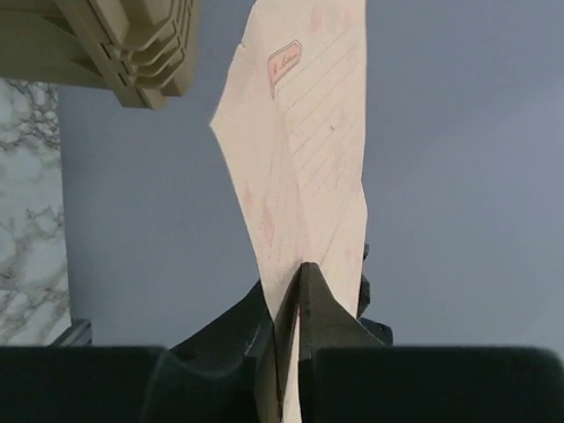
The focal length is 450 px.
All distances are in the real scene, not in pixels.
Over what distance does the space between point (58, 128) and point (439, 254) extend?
0.59 meters

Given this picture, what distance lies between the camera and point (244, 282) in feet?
2.38

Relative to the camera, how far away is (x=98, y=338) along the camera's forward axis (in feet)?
2.49

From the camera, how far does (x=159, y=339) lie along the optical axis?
75.5 cm

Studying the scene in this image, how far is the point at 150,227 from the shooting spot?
0.71 metres

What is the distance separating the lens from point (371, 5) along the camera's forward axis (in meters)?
0.63

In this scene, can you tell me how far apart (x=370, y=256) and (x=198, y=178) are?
0.29m

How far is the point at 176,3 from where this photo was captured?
1.257 feet

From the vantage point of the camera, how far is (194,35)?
0.45m

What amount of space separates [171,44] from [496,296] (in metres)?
0.61

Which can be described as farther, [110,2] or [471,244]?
[471,244]

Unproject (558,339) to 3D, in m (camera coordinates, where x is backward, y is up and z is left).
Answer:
(-0.711, -0.216, -0.467)

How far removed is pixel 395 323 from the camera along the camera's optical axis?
71.9cm

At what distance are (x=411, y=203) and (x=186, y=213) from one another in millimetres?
349

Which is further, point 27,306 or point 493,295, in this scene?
point 493,295

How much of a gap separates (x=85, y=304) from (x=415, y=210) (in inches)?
21.73

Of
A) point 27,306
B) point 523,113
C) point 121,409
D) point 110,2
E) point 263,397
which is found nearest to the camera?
point 121,409

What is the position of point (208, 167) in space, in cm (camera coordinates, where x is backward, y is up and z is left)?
(-68.8, 6.7, 11.1)

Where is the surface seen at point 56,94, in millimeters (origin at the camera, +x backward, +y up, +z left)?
(-631, 161, 309)

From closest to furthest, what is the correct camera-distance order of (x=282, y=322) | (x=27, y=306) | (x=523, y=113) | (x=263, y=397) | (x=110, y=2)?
(x=263, y=397) < (x=282, y=322) < (x=110, y=2) < (x=27, y=306) < (x=523, y=113)

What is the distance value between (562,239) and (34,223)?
0.77 m

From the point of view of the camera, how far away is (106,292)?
738 mm
